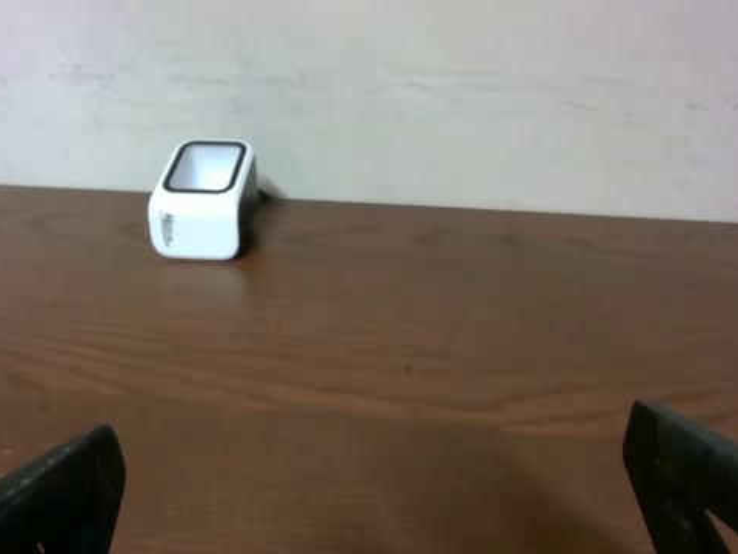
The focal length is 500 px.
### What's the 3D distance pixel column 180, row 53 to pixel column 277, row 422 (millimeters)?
453 mm

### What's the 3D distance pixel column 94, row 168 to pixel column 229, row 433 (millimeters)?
492 mm

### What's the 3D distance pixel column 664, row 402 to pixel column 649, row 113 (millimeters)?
354 mm

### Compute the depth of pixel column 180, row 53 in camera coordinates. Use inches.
22.1 in

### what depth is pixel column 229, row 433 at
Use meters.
0.312 m

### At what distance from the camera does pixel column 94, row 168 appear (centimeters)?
64.4 cm

